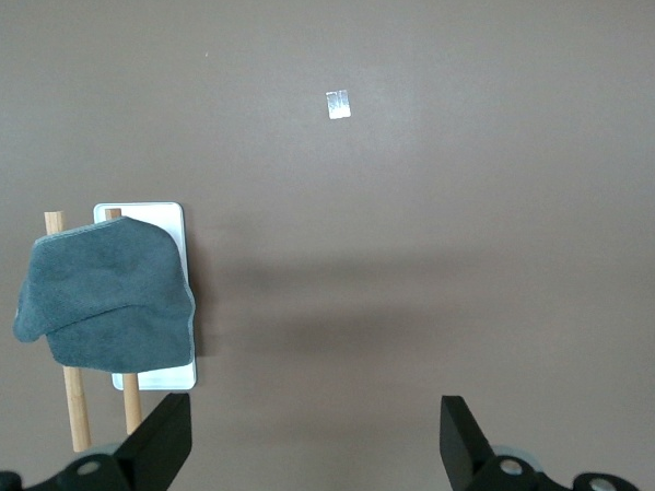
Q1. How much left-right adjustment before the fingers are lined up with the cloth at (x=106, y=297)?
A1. 8.5 in to the left

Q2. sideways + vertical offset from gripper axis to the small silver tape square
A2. 0.2 in to the right; 7.6 in up

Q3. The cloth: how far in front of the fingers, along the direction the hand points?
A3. about 9.2 in

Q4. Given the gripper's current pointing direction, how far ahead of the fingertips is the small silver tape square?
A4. about 13.5 in

